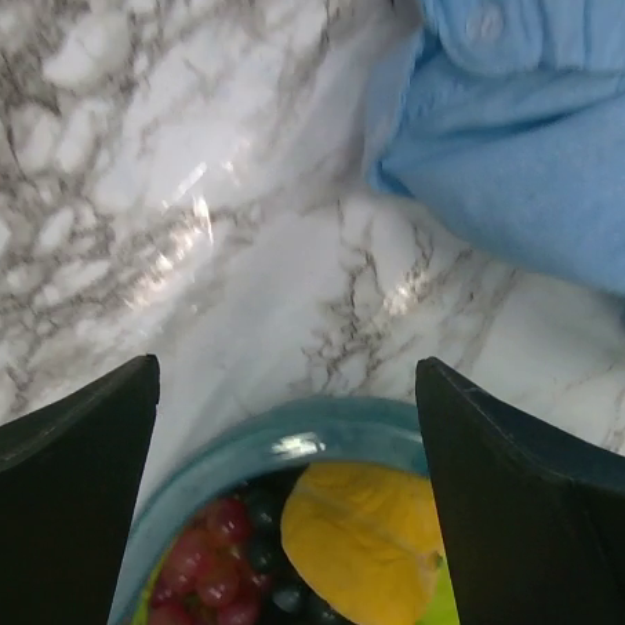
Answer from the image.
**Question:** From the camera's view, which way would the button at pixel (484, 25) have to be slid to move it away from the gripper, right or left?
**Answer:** Right

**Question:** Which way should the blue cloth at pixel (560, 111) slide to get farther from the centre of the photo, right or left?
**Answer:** Right

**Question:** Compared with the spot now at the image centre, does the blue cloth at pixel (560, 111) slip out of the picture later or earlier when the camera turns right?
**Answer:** Later

